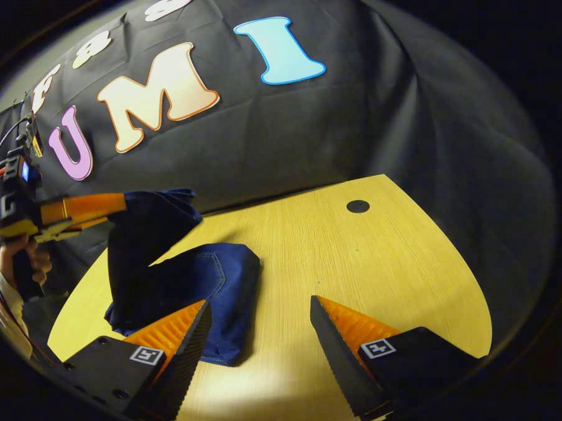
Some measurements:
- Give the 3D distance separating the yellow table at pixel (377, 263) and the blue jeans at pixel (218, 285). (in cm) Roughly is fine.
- They're about 27 cm apart.
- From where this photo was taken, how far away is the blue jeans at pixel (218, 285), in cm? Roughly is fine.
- 29 cm, roughly.
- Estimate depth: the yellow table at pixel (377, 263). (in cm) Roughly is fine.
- Its depth is about 31 cm.
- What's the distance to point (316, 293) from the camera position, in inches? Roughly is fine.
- Roughly 11 in.
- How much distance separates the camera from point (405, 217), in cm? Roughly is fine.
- About 39 cm.
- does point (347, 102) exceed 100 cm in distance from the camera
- no
